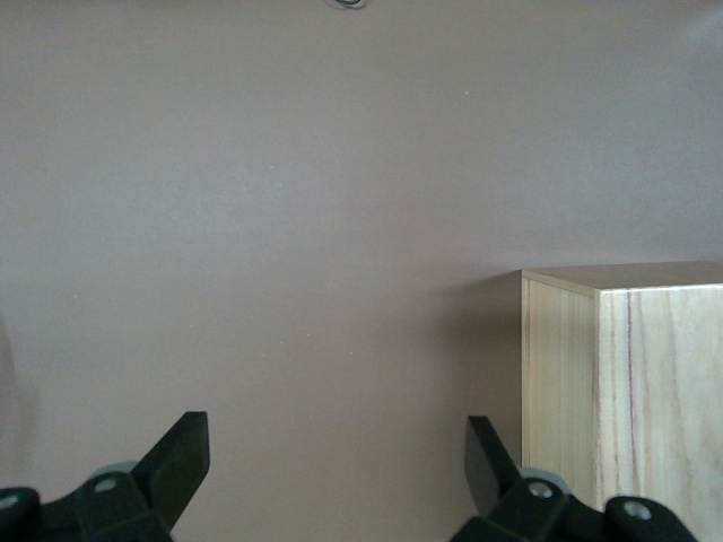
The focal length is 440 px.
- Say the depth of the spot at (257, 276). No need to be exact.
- roughly 630 mm
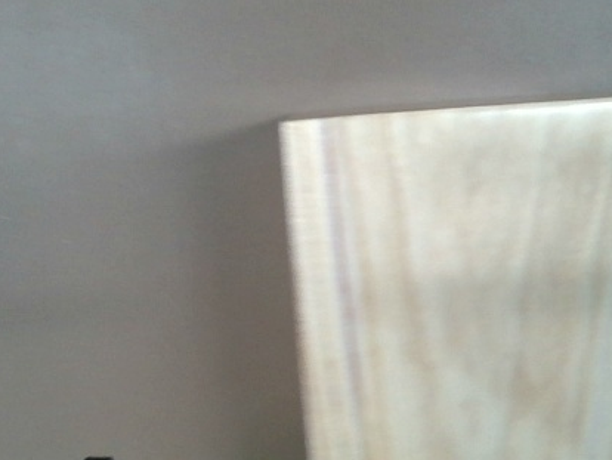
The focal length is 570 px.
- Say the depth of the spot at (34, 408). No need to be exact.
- roughly 649 mm
